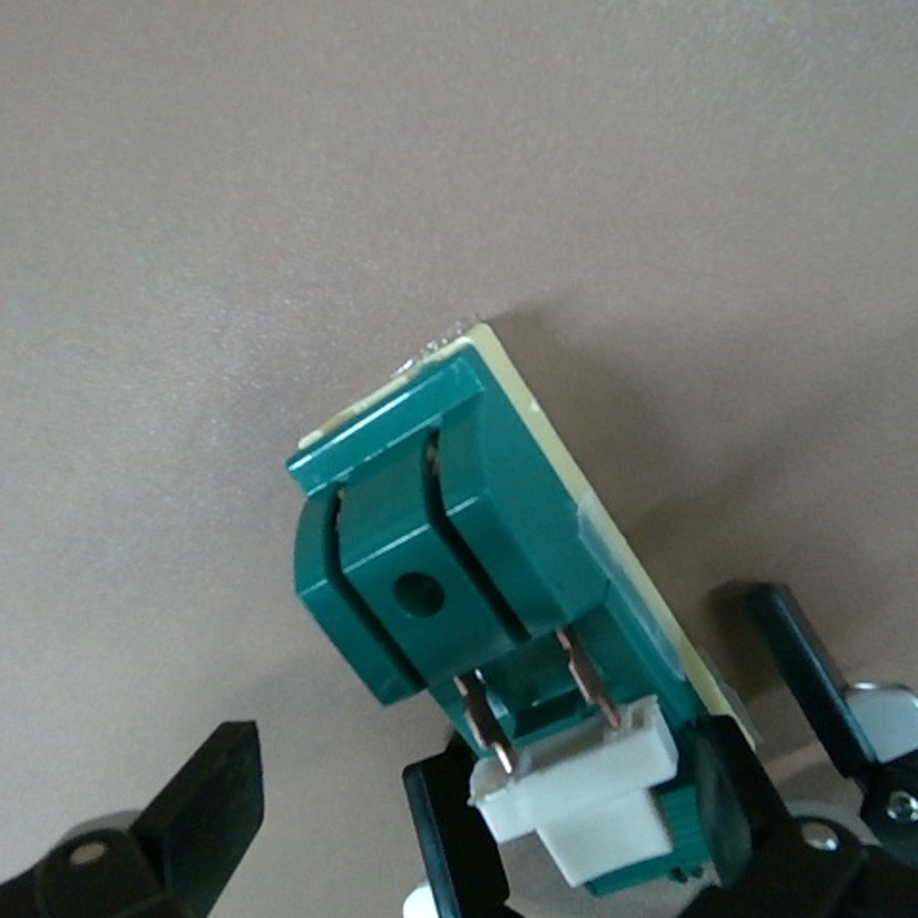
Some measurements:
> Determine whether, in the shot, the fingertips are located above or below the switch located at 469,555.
below
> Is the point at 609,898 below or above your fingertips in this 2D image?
below
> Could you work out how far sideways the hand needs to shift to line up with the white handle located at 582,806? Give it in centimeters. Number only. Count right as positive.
2.1
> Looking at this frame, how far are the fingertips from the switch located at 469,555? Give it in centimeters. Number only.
6.4
